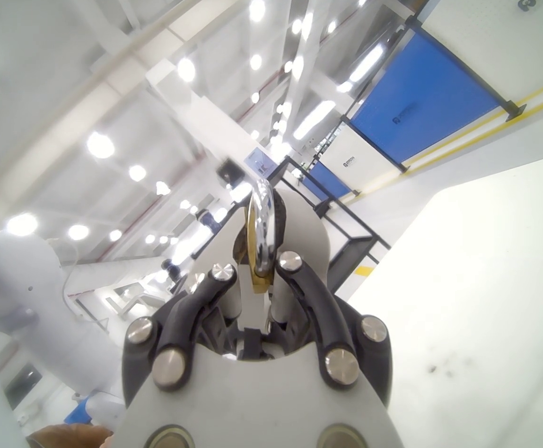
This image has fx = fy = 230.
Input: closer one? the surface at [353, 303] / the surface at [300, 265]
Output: The surface at [300, 265] is the nearer one.
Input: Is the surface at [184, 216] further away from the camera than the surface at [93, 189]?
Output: yes
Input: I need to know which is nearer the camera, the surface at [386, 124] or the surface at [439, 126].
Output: The surface at [439, 126], it seems.
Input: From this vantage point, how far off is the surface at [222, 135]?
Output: Looks like 283 centimeters.
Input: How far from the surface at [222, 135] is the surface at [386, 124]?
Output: About 202 centimeters apart.
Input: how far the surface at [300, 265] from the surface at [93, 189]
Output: My estimate is 414 centimeters.
